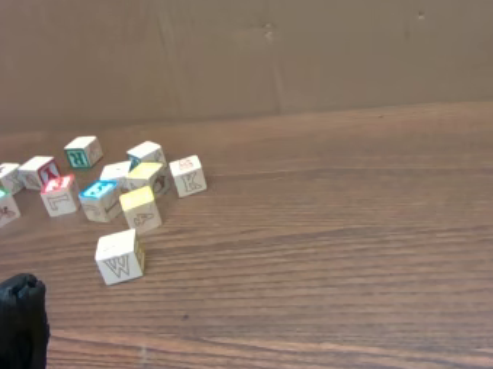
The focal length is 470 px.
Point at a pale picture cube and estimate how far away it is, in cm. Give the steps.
Pixel: (85, 150)
Edge pixels: (66, 152), (102, 152)
Size in the image = 102 - 66 = 36 px
Actual size: about 4.3 cm
Depth = focal length * actual size / size in the image = 470 * 4.3 / 36 = 56.1 cm
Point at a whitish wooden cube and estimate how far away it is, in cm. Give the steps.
Pixel: (119, 253)
Edge pixels: (114, 235), (126, 280)
Size in the image = sqrt((126 - 114)^2 + (280 - 235)^2) = 47 px
Actual size: about 3.8 cm
Depth = focal length * actual size / size in the image = 470 * 3.8 / 47 = 38.0 cm
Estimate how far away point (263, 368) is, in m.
0.296
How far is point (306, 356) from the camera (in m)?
0.299
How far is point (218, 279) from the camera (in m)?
0.376
